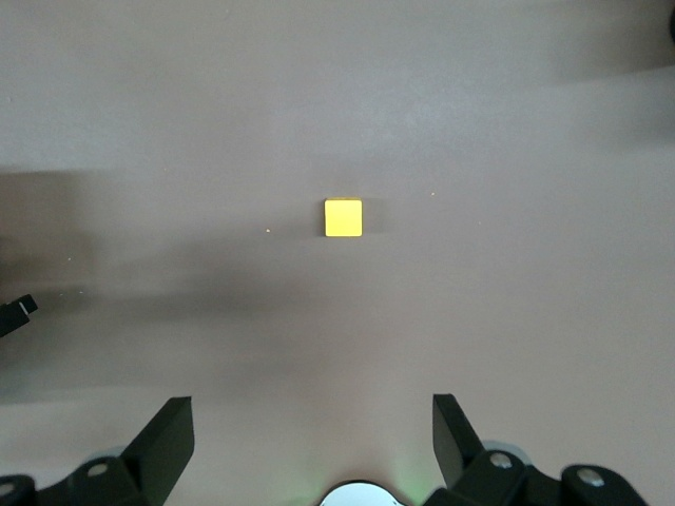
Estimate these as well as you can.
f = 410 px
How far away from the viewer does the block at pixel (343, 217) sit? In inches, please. 21.9
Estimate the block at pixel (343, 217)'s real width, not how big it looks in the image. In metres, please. 0.055
